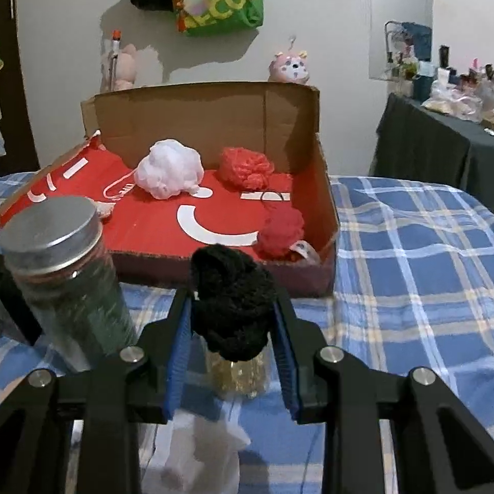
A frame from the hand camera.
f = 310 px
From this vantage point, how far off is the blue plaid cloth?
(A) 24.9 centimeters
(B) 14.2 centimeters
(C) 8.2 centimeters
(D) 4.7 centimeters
(A) 24.9 centimeters
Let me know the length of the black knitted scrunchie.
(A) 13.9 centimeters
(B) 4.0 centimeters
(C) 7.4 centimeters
(B) 4.0 centimeters
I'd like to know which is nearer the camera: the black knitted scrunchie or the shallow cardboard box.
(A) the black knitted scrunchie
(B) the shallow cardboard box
(A) the black knitted scrunchie
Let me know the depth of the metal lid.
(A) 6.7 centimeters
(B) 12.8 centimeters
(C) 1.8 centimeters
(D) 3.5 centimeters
(B) 12.8 centimeters
